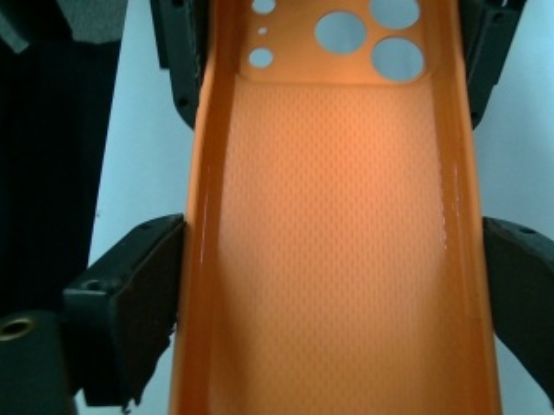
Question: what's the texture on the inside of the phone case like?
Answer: rows of tiny repeating dimples

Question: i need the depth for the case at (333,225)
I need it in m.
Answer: The camera is 0.092 metres from the case at (333,225).

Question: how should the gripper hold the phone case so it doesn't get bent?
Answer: hold it lightly by its two long sides, since squeezing hard could flex it.

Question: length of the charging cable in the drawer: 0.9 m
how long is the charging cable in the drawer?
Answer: the charging cable in the drawer is 0.9 m long.

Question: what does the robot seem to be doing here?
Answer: it seems to be gripping a phone case by its sides, maybe to pick it up or put it down.

